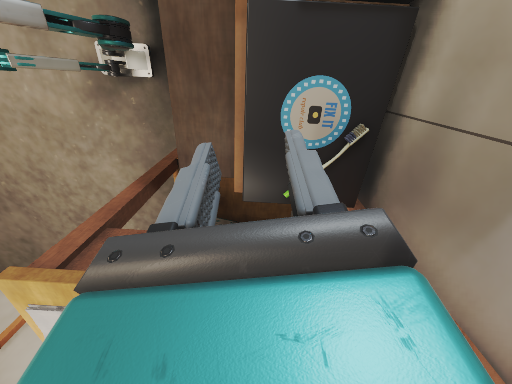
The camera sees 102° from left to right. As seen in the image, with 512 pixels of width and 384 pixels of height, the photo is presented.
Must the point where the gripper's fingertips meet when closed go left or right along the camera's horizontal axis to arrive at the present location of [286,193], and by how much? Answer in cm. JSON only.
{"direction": "right", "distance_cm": 5.8}

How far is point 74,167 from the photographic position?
3.576 feet

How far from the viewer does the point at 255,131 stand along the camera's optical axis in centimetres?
32.8

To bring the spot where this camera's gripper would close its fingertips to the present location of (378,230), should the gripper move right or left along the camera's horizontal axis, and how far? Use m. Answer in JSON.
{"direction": "right", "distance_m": 0.039}

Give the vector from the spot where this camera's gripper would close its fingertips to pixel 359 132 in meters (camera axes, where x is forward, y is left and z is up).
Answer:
(0.167, -0.161, 0.063)

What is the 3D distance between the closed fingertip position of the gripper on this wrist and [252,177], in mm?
214

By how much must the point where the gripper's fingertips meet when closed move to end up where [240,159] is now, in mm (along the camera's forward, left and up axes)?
(221, 24, 30)

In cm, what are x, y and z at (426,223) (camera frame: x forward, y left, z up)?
(25.3, -20.7, -3.8)

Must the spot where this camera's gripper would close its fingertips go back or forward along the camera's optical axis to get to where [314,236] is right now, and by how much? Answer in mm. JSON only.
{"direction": "back", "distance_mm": 90}

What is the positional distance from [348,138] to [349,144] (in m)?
0.010

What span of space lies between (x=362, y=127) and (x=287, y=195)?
0.157 meters

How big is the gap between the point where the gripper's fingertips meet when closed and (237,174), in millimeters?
237

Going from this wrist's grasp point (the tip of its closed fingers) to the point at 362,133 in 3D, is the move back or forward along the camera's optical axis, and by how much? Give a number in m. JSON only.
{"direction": "forward", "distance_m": 0.164}

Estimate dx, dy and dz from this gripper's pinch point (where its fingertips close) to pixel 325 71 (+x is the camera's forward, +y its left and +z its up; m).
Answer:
(0.136, -0.099, 0.138)

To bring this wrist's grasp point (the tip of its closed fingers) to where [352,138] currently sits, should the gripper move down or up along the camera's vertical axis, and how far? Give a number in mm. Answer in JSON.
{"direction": "up", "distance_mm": 54}

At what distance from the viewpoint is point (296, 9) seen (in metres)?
0.256

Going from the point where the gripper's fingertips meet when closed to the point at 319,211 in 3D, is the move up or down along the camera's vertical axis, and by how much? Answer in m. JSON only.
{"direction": "down", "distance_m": 0.035}

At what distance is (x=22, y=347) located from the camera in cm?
119.6

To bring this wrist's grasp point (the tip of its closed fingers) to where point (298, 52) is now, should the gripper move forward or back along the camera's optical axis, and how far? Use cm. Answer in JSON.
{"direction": "forward", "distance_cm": 12.6}
